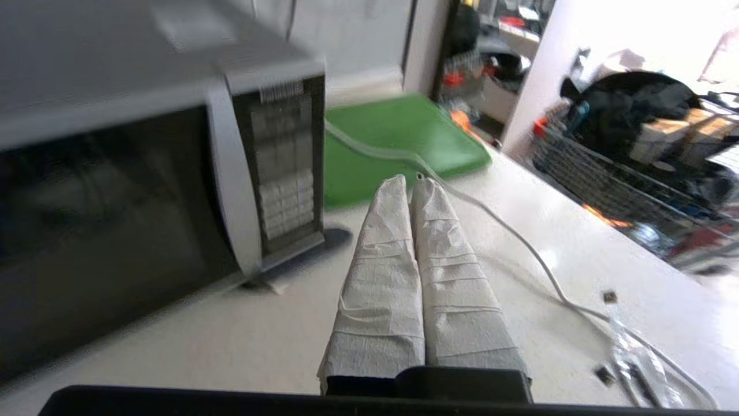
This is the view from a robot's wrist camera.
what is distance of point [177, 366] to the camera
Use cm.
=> Roughly 42.0 cm
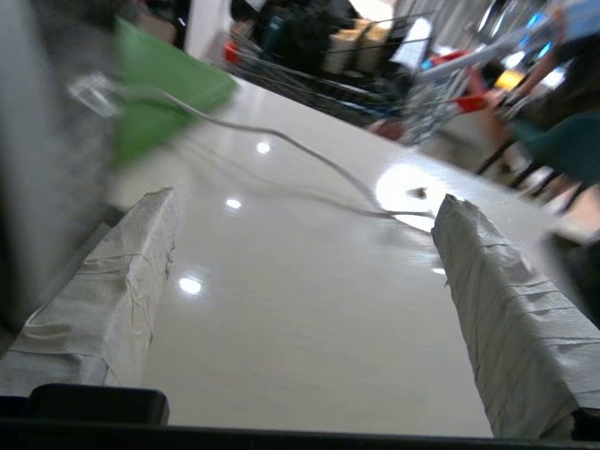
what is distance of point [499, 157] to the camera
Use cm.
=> Roughly 219.2 cm
